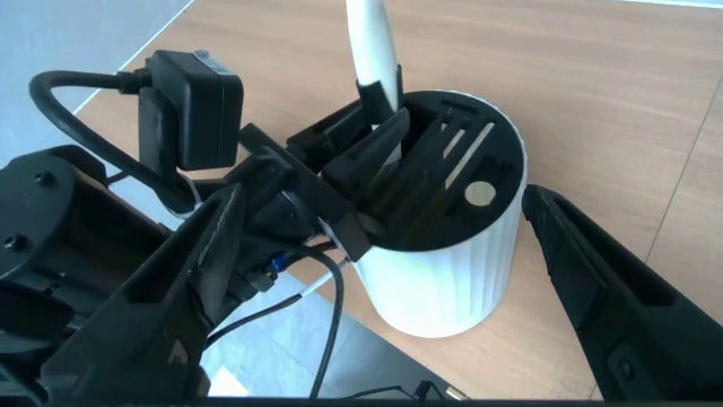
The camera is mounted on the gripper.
How far from the camera would you say the black insert at [453, 147] is in cm? Leave out the unit.
29
Find the distance between point [687, 380] and the camera. In cm, please. Leave out the unit.
6
Farther one, point [557, 43] or point [460, 321]?
point [557, 43]
How far apart, point to point, are point [460, 321] and point [102, 256] in cm? Leave out the unit.
30
